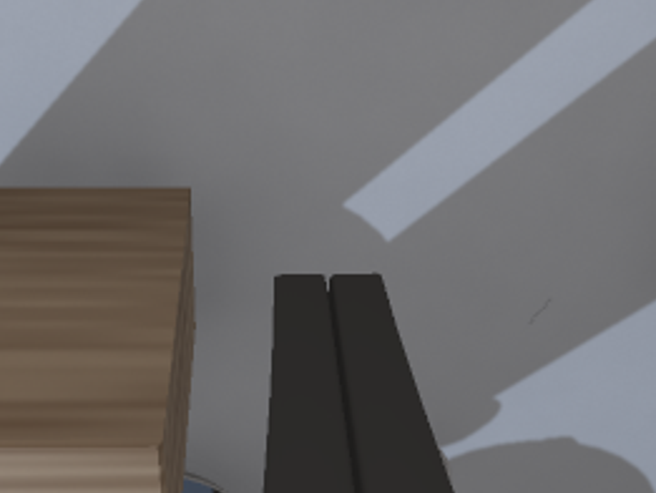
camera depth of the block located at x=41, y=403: 10 cm
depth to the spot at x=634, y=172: 15 cm
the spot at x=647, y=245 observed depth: 16 cm
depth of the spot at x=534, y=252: 16 cm
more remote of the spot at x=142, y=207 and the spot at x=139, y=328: the spot at x=142, y=207
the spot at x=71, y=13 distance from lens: 12 cm
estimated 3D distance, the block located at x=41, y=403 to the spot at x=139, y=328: 2 cm
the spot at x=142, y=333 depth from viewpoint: 11 cm
